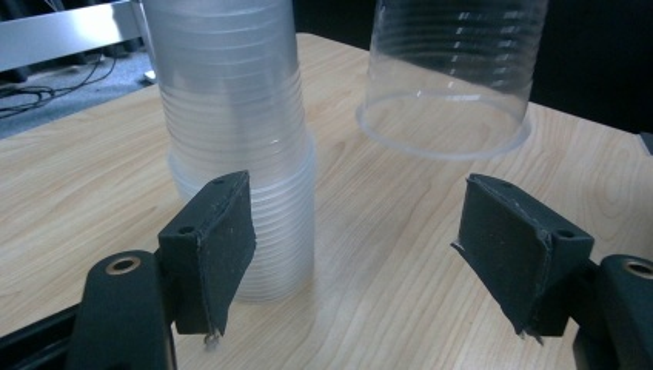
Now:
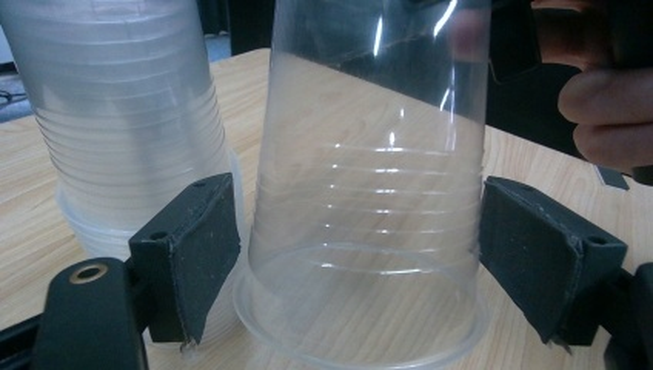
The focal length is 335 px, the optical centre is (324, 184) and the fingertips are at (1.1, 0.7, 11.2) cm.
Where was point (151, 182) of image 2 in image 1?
[244, 151]
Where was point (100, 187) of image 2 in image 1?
[203, 152]
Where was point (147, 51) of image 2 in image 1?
[253, 38]
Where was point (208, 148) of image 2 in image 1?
[292, 124]
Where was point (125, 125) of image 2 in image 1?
[228, 101]
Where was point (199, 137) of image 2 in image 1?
[286, 114]
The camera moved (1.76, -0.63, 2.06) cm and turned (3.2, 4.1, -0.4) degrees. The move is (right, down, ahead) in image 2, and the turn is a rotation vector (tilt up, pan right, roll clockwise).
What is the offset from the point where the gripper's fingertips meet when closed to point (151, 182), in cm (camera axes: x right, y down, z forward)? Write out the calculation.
Same point in image 1: (244, 151)
Lens distortion: small
Corrected for the turn = (244, 151) rotated by (-3.2, -4.1, 0.4) degrees = (219, 169)
Parallax in x = 219 - 151 = 68 px
Pixels from centre = 219 - 324 = -105 px
Depth = (focal length * move right - pixels from centre * move ahead) / parallax = (335 * 1.76 - (-105) * 2.06) / 68 = (589.6 - (-216.3)) / 68 = 805.9 / 68 = 11.9 cm
Right of the camera = (x - centre x) * depth / focal length = (151 - 324) * 11.9 / 335 = -6.1 cm
Down from the camera = (y - centre y) * depth / focal length = (182 - 184) * 11.9 / 335 = -0.1 cm
Offset = (right, down, depth) - fingertips = (-6.1, -0.1, 11.9) - (1.1, 0.7, 11.2) = (-7.2, -0.8, 0.7) cm
Between the fingers? no
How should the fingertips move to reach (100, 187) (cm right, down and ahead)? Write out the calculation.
Same point in image 1: (203, 152)
Lens distortion: small
Corrected for the turn = (203, 152) rotated by (-3.2, -4.1, 0.4) degrees = (176, 169)
Parallax in x = 176 - 100 = 76 px
Pixels from centre = 176 - 324 = -148 px
Depth = (focal length * move right - pixels from centre * move ahead) / parallax = (335 * 1.76 - (-148) * 2.06) / 76 = (589.6 - (-304.88)) / 76 = 894.48 / 76 = 11.8 cm
Right of the camera = (x - centre x) * depth / focal length = (100 - 324) * 11.8 / 335 = -7.9 cm
Down from the camera = (y - centre y) * depth / focal length = (187 - 184) * 11.8 / 335 = 0.1 cm
Offset = (right, down, depth) - fingertips = (-7.9, 0.1, 11.8) - (1.1, 0.7, 11.2) = (-9.0, -0.6, 0.6) cm
Between the fingers? no
